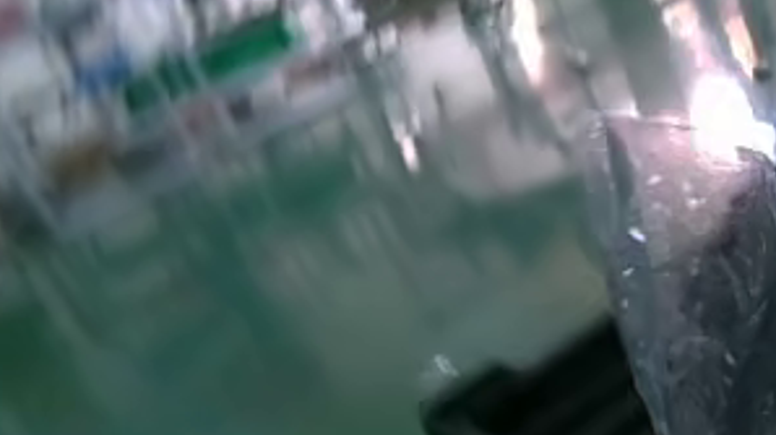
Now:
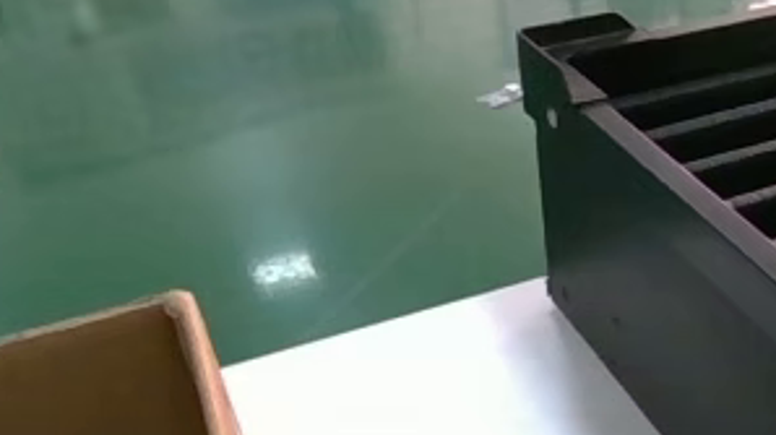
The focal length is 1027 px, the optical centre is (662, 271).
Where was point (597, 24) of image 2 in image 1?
[481, 383]
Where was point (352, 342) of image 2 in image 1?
out of view
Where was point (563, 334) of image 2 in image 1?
out of view
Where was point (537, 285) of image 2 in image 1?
out of view
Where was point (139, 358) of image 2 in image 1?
out of view
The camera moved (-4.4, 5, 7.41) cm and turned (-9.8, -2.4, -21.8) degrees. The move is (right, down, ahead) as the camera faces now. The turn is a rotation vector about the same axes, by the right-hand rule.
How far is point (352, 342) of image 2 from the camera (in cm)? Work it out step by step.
Match in image 1: out of view, so can't triangulate
Depth by eye ≈ 56.5 cm
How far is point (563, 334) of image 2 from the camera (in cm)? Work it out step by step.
Match in image 1: out of view, so can't triangulate
Depth by eye ≈ 57.0 cm
